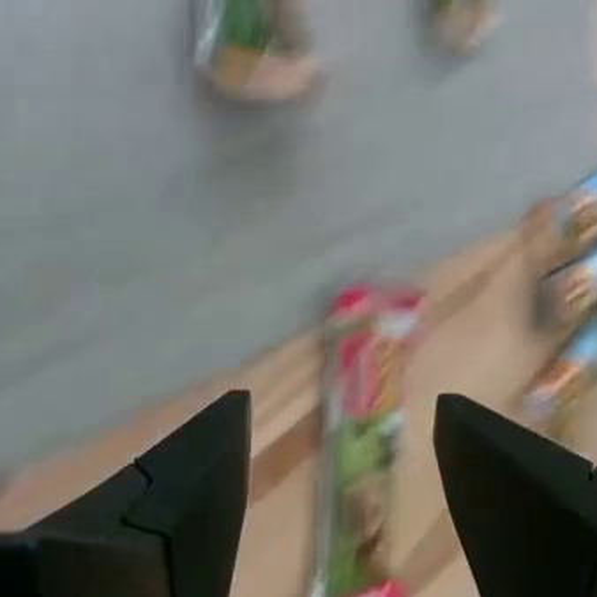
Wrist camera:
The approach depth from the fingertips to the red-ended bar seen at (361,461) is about 0.095 meters.
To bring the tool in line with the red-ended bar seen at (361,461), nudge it right.
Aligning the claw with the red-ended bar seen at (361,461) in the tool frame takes 0.013 meters to the right and 0.071 meters down.
